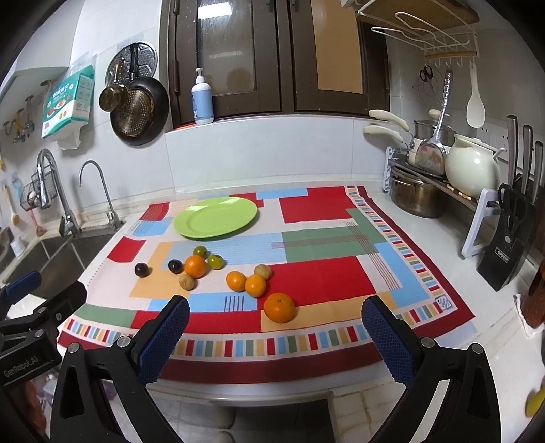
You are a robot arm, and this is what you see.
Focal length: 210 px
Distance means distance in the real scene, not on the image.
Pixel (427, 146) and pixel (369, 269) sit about 14.9 inches from each other.
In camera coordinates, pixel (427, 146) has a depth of 16.0 inches.
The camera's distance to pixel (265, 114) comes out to 23.2 inches.
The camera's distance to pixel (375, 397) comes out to 6.3 inches.
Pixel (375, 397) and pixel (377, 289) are 7.0 inches apart.
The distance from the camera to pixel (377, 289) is 11.9 inches.
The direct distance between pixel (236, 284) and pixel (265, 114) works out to 21.1 inches.
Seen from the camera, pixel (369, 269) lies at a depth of 13.6 inches.
